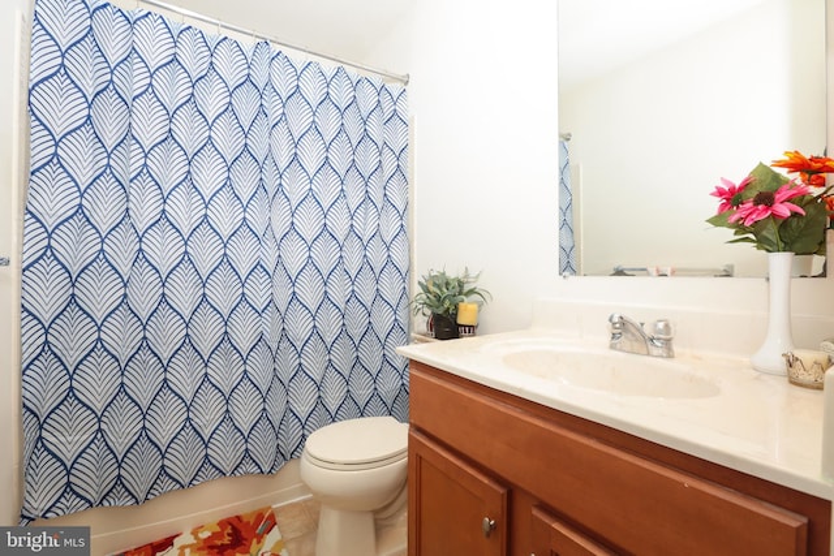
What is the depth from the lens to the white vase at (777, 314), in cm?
74.3
